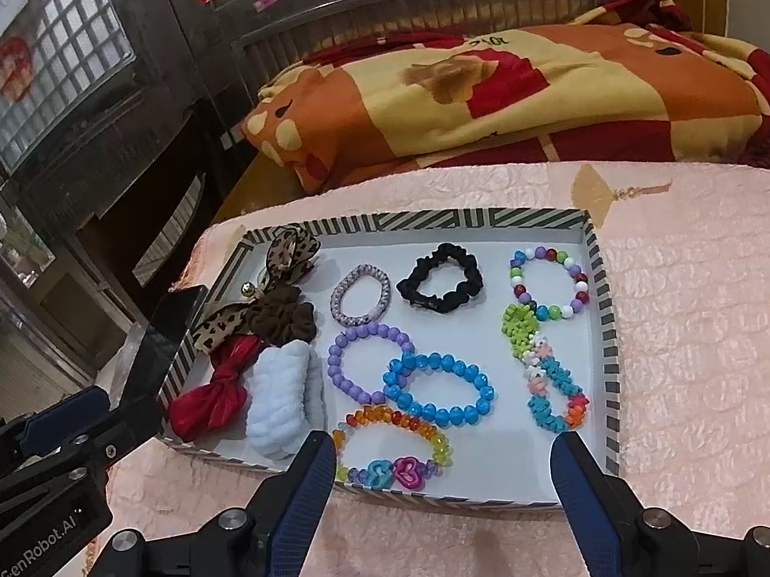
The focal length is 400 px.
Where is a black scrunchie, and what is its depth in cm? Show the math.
Location: (446, 253)
Endpoints: (409, 303), (475, 259)
Span in the image = √((475 - 409)² + (303 - 259)²) = 79 px
True span ≈ 6.3 cm
Distance from the camera = focal length · true span / span in the image = 400 · 6.3 / 79 = 31.9 cm
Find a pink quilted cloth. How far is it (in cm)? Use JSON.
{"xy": [769, 404], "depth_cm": 20.6}
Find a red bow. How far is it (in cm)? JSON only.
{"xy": [208, 407], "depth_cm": 25.9}
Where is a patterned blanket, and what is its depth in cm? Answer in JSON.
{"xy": [618, 83], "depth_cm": 29.6}
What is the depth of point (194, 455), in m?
0.257
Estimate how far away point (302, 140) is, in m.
0.356
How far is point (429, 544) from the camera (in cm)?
20.6
